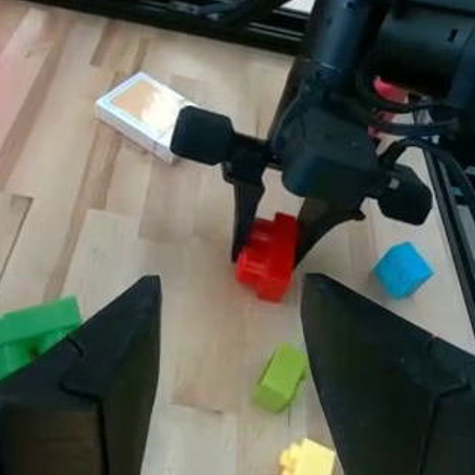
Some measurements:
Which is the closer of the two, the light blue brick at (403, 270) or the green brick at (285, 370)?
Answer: green brick
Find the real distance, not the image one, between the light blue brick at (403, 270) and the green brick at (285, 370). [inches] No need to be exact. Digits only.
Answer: 5
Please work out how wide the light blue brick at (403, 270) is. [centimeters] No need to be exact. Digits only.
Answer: 4
